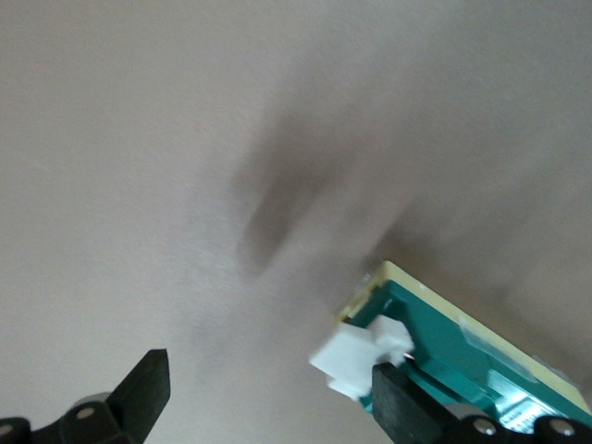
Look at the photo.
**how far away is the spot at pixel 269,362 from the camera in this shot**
It's 20.6 centimetres away.

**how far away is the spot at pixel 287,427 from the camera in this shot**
It's 22.7 centimetres away.

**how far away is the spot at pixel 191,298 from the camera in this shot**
It's 19.7 centimetres away.

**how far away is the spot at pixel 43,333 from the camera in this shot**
It's 23.2 centimetres away.

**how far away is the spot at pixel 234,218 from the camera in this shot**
It's 17.2 centimetres away.

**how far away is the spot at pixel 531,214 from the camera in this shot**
It's 14.7 centimetres away.

